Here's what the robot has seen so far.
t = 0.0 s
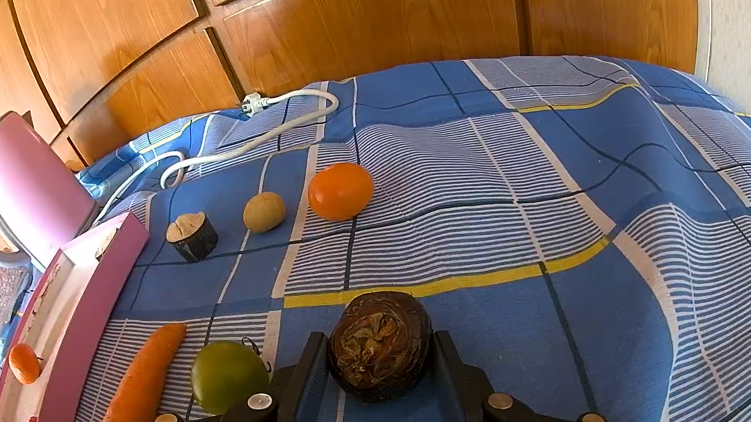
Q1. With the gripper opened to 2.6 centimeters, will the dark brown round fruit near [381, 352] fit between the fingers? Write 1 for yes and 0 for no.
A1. 0

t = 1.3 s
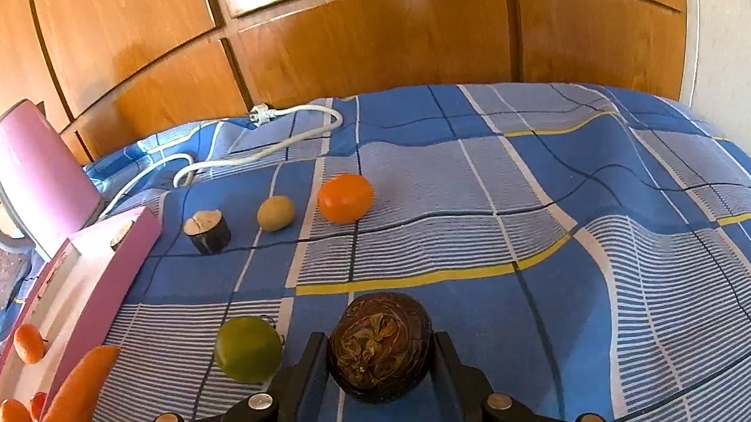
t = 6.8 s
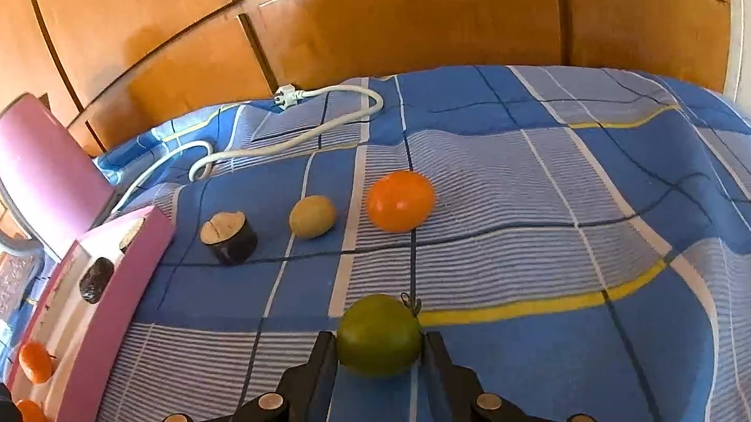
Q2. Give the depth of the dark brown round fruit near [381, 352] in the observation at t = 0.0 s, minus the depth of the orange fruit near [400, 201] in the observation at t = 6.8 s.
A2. -6.3 centimeters

